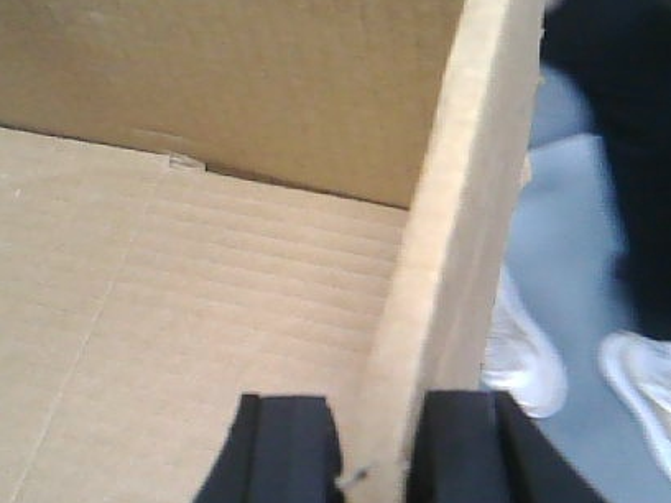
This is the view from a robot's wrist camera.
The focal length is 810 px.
More than 200 mm between the camera and the carton seen at (x=89, y=354)? True or false?

True.

Which has the larger distance to the camera, the surface at (x=462, y=122) or the surface at (x=334, y=257)? Tell me briefly.

I'd go with the surface at (x=334, y=257).

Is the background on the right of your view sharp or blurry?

Blurry

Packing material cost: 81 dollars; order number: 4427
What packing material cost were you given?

81 dollars

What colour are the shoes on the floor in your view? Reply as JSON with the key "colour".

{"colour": "white"}

What is the depth value of the surface at (x=163, y=155)? Roughly is fine. Tell me briefly.

Somewhere near 350 mm.

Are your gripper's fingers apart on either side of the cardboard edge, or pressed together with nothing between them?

Apart, on either side of the edge

